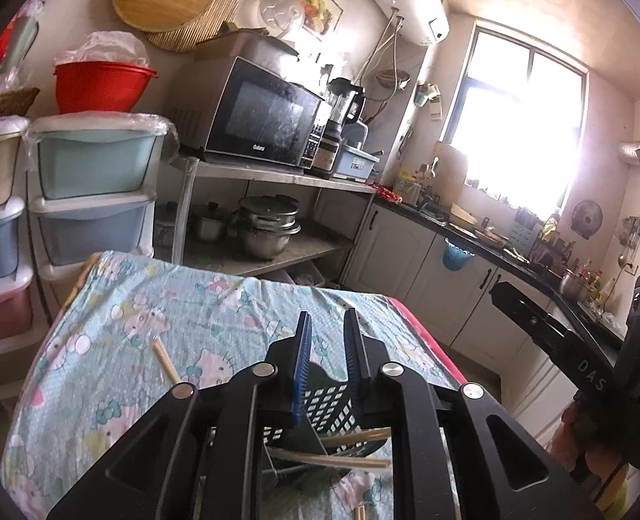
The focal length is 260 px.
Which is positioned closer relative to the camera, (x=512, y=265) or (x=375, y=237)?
(x=512, y=265)

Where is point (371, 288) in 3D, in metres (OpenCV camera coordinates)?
(0.324, 0.180, 1.633)

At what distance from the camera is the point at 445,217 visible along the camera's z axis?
1.566 meters

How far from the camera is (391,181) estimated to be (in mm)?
1897

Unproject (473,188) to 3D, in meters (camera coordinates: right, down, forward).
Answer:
(1.136, -0.533, 1.658)

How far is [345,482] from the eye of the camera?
22.7cm

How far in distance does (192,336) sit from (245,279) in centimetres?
21.7

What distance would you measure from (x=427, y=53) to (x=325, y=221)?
59.04 inches

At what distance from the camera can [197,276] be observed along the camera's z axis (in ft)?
1.695

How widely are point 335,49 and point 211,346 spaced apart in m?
1.523

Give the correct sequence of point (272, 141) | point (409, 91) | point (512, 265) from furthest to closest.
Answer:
point (409, 91) → point (512, 265) → point (272, 141)

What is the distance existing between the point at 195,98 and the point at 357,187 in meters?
0.898

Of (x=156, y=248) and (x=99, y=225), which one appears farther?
(x=156, y=248)

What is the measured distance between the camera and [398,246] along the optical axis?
1487mm

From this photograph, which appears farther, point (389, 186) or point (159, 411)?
point (389, 186)

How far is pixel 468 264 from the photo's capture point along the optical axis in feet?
4.196

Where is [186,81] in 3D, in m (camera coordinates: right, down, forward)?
(-0.398, -0.528, 0.572)

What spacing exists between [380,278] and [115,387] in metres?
1.497

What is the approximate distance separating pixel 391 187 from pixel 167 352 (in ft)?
6.345

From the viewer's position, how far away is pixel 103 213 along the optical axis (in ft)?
1.334

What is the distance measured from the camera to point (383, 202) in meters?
1.481

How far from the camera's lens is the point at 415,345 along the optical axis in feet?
1.809

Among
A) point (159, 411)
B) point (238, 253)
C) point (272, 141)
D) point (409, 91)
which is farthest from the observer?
point (409, 91)
